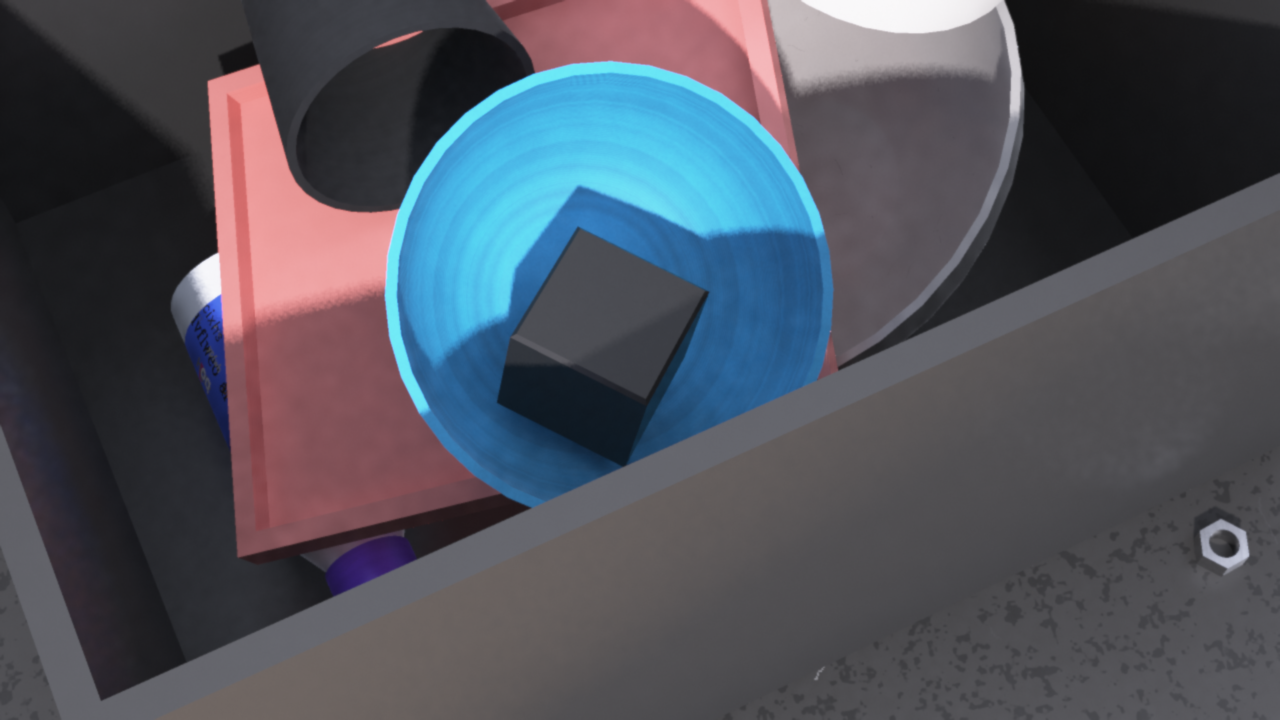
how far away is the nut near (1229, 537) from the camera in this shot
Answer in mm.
About 644 mm from the camera.
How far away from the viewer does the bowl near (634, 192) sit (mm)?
Estimated at 548 mm.
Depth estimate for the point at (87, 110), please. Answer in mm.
Its depth is about 669 mm.
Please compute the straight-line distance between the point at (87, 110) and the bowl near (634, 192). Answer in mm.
roughly 237 mm
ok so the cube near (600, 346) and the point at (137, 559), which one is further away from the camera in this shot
The point at (137, 559) is deeper.
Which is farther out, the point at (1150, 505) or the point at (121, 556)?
That's the point at (1150, 505).
